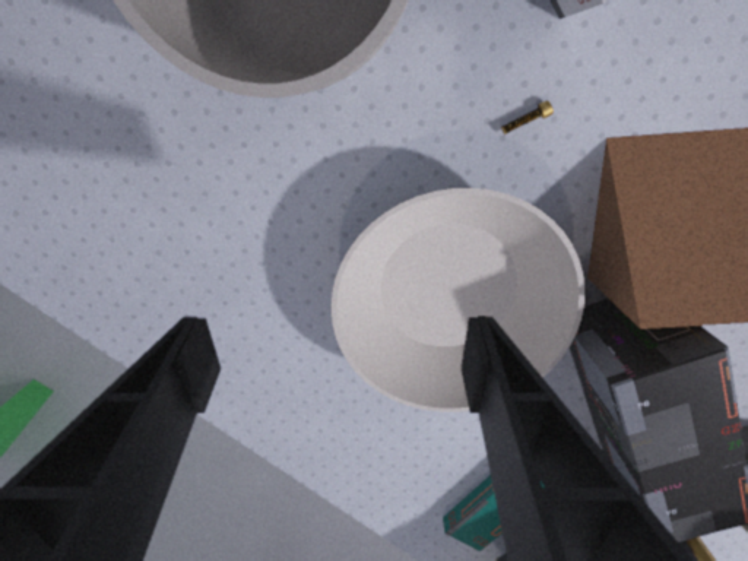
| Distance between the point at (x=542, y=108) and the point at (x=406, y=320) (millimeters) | 108 |
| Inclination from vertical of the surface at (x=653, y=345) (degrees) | 0 |
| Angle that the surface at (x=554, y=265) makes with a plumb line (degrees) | 37 |
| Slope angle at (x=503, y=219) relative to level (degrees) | 49 |
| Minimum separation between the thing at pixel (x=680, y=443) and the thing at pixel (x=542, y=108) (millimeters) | 92 |
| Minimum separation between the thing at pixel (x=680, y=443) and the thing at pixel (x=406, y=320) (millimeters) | 5 |
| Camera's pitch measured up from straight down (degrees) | 24 |
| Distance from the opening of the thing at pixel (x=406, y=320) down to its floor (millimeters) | 24 |
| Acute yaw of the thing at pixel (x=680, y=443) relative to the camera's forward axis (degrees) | 26 |
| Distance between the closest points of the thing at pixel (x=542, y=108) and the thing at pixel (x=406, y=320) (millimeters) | 29 |
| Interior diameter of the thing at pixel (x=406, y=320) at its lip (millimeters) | 100 |
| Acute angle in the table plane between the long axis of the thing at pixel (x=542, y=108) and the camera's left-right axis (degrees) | 27 |
